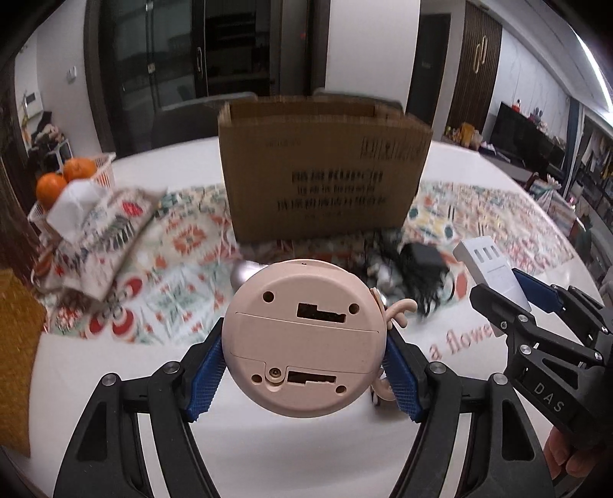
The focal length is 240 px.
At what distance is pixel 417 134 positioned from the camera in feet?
0.676

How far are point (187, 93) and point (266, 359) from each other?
164.4 centimetres

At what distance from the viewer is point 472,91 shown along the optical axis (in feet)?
5.440

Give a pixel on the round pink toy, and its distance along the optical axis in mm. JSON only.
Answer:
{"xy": [305, 337], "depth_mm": 84}

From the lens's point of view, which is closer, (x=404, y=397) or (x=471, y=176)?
(x=404, y=397)

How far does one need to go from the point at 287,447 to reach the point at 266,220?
0.222 metres

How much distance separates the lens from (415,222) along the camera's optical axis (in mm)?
333

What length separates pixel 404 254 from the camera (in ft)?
0.837

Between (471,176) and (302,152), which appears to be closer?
(302,152)

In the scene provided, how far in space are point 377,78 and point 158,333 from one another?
163.2 cm

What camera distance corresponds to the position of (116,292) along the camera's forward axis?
22.5 centimetres

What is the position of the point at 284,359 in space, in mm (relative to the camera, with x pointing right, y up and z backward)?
(-7, -37, -82)

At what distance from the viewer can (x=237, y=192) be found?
0.217 metres

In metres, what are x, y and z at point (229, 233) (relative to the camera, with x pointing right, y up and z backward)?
(-0.098, 0.036, -0.299)

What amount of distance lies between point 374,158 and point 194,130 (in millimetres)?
620

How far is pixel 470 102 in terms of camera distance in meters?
1.776

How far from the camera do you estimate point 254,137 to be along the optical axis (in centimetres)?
18.0

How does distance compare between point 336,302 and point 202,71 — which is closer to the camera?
point 336,302
